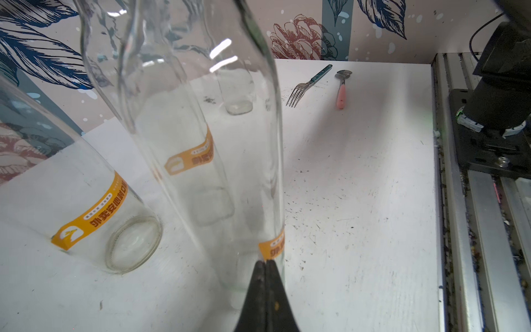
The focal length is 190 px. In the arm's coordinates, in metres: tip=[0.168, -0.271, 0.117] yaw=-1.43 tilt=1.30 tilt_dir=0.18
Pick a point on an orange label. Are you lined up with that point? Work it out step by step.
Orange label: at (87, 223)
Going straight down, the gripper lands at: (282, 317)
Gap right in the picture ≈ -0.155 m
Gap up in the picture ≈ 0.049 m
Picture right, in the arm's axes = (cos(yaw), sin(yaw)) = (cos(-1.43), sin(-1.43)) = (0.140, -0.990)
Picture up, in the arm's axes = (-sin(yaw), cos(yaw)) = (0.990, 0.140)
Move = gap right × picture right + gap up × picture up = -0.155 × (0.140, -0.990) + 0.049 × (0.990, 0.140) = (0.027, 0.160) m
Target = tip + move = (0.168, -0.271) + (0.027, 0.160) = (0.195, -0.111) m
Length of the move = √(0.027² + 0.160²) = 0.162 m
Lined up (within 0.02 m)? 0.162 ≥ 0.02, so no
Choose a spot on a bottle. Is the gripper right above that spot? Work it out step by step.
Bottle: at (67, 198)
Going straight down, the gripper lands at: (282, 317)
Gap right in the picture ≈ -0.154 m
Gap up in the picture ≈ 0.053 m
Picture right, in the arm's axes = (cos(yaw), sin(yaw)) = (cos(-1.43), sin(-1.43)) = (0.140, -0.990)
Picture up, in the arm's axes = (-sin(yaw), cos(yaw)) = (0.990, 0.140)
Move = gap right × picture right + gap up × picture up = -0.154 × (0.140, -0.990) + 0.053 × (0.990, 0.140) = (0.031, 0.160) m
Target = tip + move = (0.168, -0.271) + (0.031, 0.160) = (0.199, -0.111) m
Length of the move = √(0.031² + 0.160²) = 0.163 m
Lined up (within 0.02 m)? 0.163 ≥ 0.02, so no
